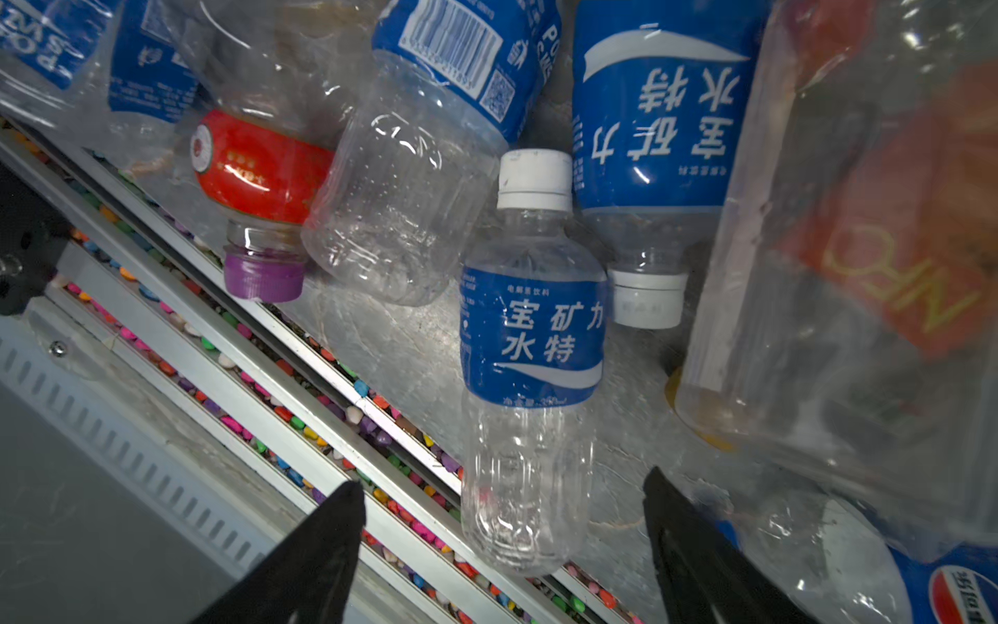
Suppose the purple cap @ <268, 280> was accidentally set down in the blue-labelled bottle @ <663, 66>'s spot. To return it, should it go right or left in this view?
Left

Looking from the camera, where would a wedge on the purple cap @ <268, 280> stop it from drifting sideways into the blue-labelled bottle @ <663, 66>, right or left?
Right

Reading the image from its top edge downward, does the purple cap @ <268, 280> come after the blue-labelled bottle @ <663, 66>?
Yes

